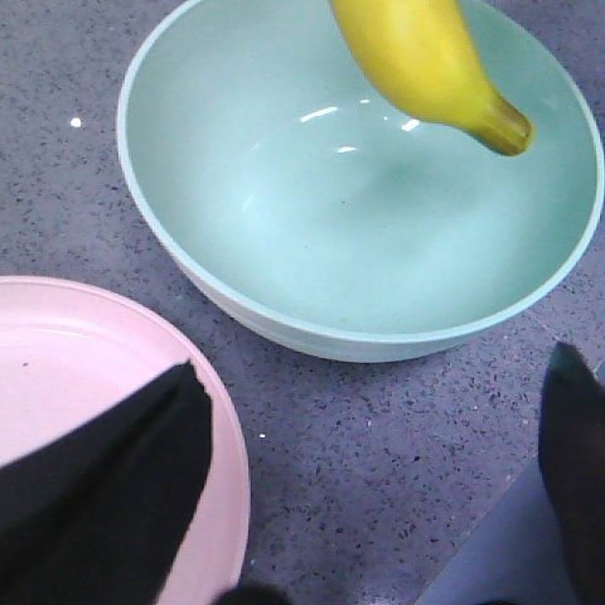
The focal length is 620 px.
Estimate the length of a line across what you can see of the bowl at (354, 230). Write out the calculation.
Physical size ≈ 18.2 cm
Edges: (126, 180), (603, 180)
Size in the image = 603 - 126 = 477 px
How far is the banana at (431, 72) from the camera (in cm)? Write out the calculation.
Physical size ≈ 3.2 cm
Edges: (387, 99), (474, 47)
Size in the image = sqrt((474 - 387)^2 + (99 - 47)^2) = 101 px
Distance = focal length * physical size / size in the image = 620 * 3.2 / 101 = 19.6 cm
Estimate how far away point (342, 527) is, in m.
0.26
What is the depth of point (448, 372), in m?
0.31
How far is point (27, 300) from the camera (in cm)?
26.7
